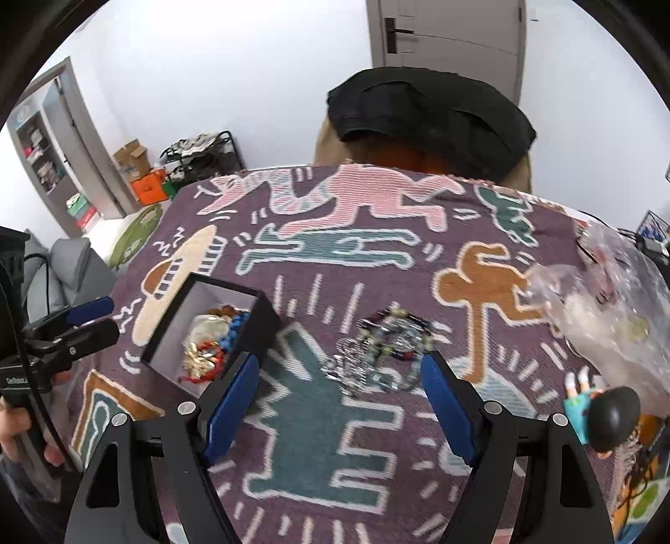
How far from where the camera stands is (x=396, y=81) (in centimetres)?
42.3

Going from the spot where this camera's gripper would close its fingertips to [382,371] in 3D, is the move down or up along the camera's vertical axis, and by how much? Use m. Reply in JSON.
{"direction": "down", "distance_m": 0.041}

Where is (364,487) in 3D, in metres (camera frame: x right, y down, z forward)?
(0.021, 0.166, 0.168)

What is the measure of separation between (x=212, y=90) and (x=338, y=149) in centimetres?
148.9

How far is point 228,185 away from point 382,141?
354mm

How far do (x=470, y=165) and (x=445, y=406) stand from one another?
51.0 centimetres

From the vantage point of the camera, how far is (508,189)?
35.6 cm

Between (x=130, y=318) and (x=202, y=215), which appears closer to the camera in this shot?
(x=130, y=318)

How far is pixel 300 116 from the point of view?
137.3 centimetres

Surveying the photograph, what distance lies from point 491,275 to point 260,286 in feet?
0.916

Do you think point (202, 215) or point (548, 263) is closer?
point (548, 263)

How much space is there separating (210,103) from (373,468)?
6.655 ft

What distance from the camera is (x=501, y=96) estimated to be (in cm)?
37.6

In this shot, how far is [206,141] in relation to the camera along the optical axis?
55.35 inches

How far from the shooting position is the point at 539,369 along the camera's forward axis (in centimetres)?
20.0

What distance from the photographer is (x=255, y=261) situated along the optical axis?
326mm

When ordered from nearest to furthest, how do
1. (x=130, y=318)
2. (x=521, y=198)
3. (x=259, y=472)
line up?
1. (x=259, y=472)
2. (x=130, y=318)
3. (x=521, y=198)

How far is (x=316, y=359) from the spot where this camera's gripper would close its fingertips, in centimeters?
12.0

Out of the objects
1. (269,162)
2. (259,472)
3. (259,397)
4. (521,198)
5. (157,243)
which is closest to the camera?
(259,472)

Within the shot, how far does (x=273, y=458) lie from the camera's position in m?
0.188

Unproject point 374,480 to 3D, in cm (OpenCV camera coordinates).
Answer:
(2.9, 16.1, 17.1)

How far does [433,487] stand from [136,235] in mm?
2515

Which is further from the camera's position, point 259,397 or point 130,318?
point 130,318

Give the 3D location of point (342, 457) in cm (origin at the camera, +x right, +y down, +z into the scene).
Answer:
(0.3, 14.4, 18.6)

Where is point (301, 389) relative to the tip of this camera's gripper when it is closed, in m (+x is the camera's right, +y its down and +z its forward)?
(-0.036, 0.058, 0.097)

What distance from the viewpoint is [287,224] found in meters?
0.361

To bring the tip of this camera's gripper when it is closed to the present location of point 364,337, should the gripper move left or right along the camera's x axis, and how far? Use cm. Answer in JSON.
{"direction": "right", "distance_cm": 2.3}
